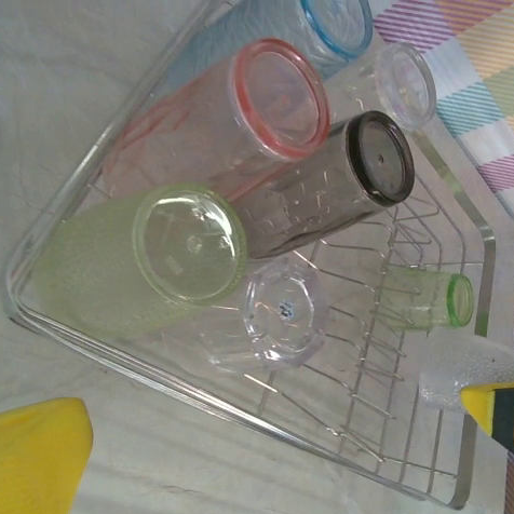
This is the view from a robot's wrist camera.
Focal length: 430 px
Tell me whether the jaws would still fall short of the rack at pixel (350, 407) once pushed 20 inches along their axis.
no
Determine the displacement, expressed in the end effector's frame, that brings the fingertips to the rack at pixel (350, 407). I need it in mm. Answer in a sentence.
Go 53 millimetres to the right, 261 millimetres down and 264 millimetres forward.
